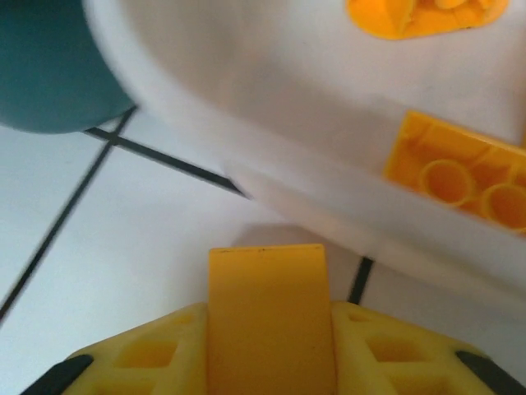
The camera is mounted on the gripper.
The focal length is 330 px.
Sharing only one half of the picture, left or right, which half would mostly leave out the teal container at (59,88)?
right
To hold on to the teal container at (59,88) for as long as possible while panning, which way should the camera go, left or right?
left
